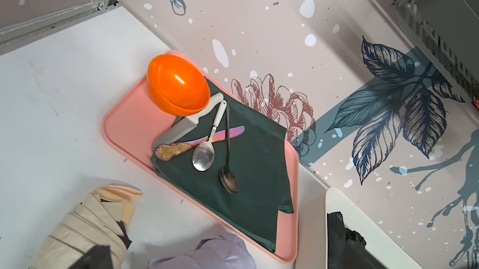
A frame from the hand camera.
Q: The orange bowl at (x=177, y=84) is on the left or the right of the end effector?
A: Left
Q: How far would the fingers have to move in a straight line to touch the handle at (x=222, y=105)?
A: 16.4 in
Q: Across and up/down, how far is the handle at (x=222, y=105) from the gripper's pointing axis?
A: Left 0.3 in / down 4.7 in
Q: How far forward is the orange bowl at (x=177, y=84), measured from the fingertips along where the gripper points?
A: 13.5 in
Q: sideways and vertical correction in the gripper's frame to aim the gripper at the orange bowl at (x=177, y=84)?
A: Left 3.4 in / down 2.2 in
